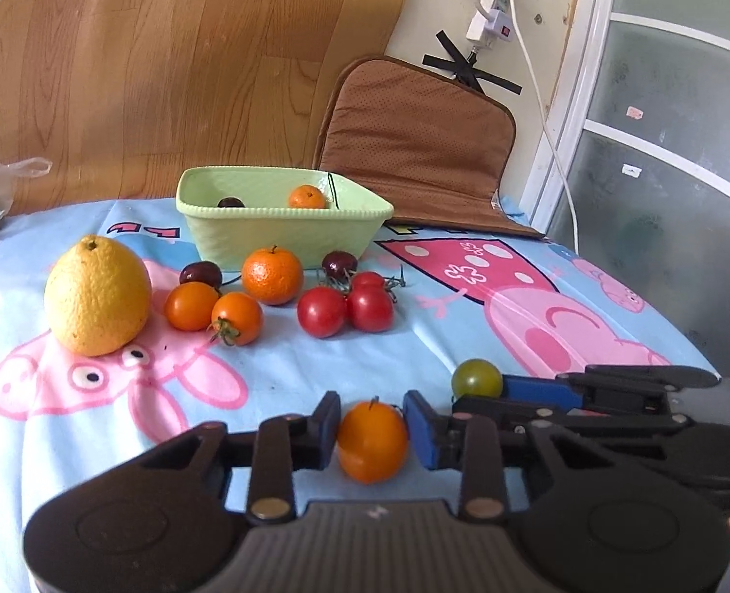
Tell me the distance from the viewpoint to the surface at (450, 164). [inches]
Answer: 23.5 in.
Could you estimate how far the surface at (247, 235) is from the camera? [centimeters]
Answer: 24.2 cm.
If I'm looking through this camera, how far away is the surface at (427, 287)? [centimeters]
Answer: 30.2 cm.
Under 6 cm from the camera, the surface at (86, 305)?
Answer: No.
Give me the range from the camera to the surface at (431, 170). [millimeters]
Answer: 591 mm.
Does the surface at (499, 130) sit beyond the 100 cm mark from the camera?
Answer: No.
